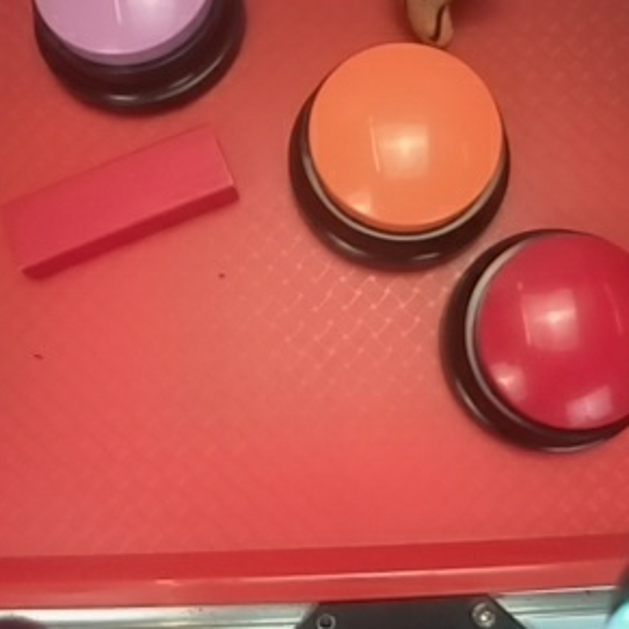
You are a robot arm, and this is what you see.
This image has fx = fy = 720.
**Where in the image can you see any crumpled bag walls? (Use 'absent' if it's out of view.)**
absent

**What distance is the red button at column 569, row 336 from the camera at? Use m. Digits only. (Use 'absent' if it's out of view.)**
0.261

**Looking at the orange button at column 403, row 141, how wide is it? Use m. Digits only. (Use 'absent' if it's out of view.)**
0.078

